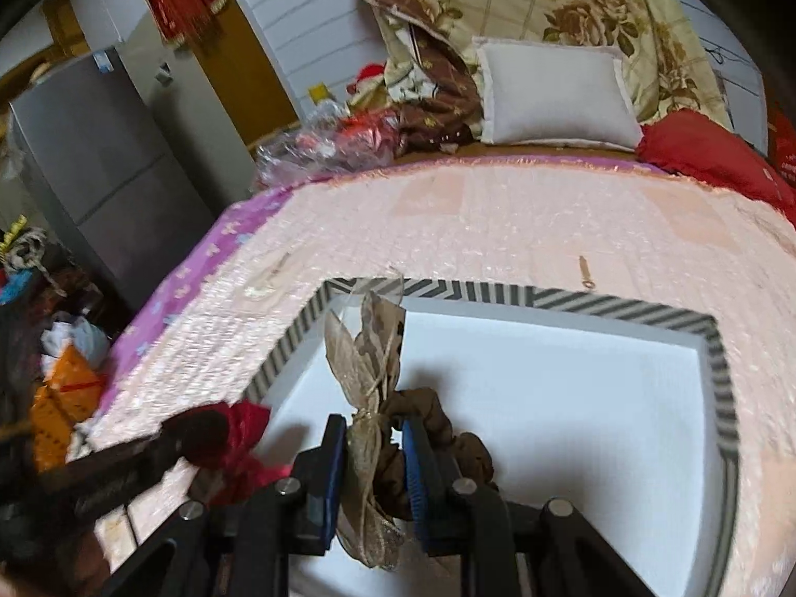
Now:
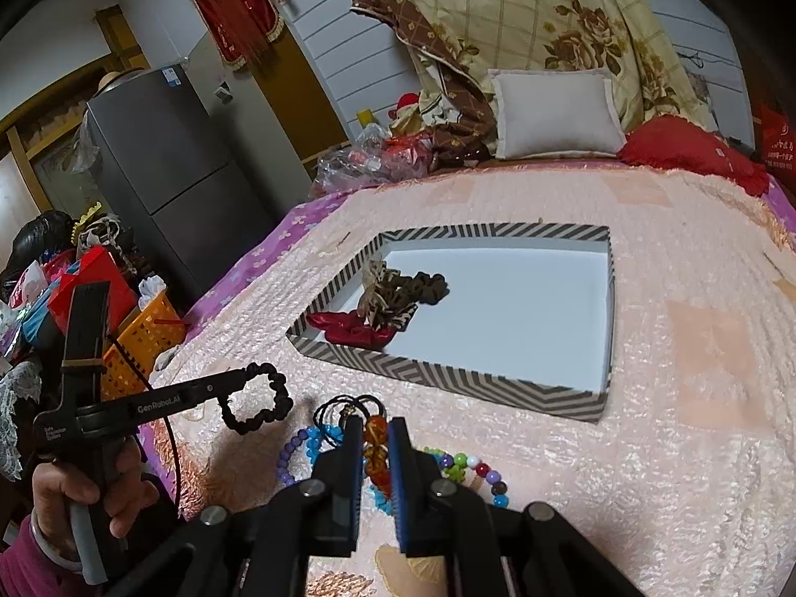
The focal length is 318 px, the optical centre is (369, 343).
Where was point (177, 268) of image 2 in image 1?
[112, 281]
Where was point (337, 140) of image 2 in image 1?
[285, 121]
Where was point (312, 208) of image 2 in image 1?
[249, 210]
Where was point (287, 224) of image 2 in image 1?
[216, 233]
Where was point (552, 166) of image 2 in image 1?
[568, 162]
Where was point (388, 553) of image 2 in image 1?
out of view
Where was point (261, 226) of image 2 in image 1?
[202, 227]
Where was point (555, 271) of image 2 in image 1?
[630, 393]
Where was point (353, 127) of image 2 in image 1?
[304, 105]
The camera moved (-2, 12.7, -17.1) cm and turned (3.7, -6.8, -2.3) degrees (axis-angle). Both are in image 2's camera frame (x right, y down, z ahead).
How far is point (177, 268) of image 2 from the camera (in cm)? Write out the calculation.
Match in image 1: (112, 281)
Lens distortion: too large to triangulate
Depth by eye ≈ 123.6 cm
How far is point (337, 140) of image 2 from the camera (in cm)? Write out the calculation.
Match in image 1: (285, 121)
Lens distortion: too large to triangulate
Depth by eye ≈ 125.9 cm
